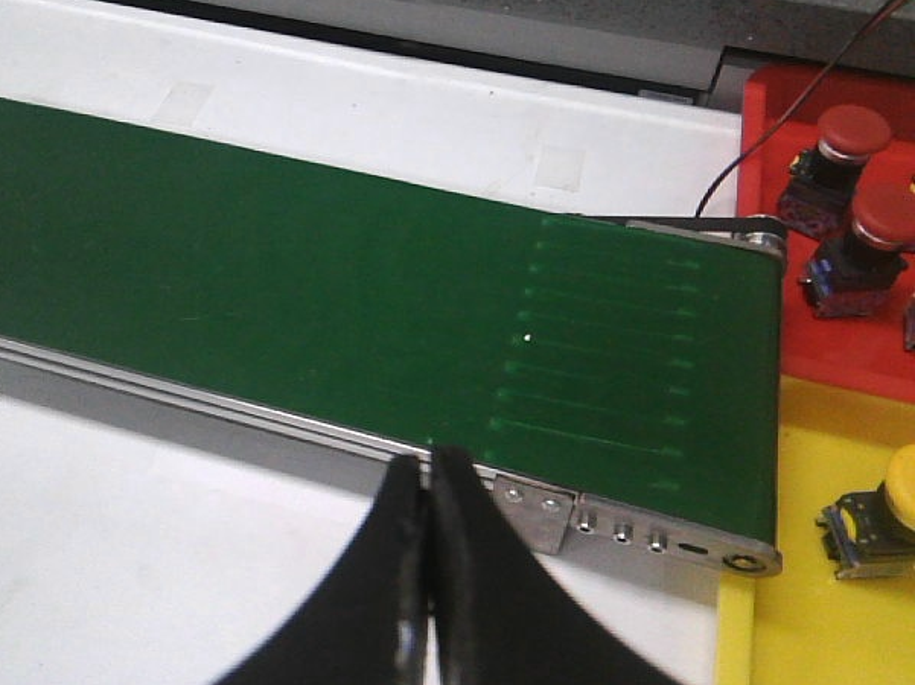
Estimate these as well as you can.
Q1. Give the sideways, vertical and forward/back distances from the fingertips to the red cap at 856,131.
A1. Shift 9.1in right, 0.6in up and 12.7in forward.

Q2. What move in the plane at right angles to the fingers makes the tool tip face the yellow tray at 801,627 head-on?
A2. 6.4in right and 7.1in down should do it.

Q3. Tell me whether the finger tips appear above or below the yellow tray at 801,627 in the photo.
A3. The finger tips appear above the yellow tray at 801,627 in the photo.

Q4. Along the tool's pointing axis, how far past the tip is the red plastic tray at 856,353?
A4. About 11.2in, forward only.

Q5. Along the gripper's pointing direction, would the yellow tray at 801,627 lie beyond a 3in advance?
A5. Yes

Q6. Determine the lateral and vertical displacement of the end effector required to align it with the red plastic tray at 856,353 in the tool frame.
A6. It's 9.2in right and 3.9in down in the gripper's frame.

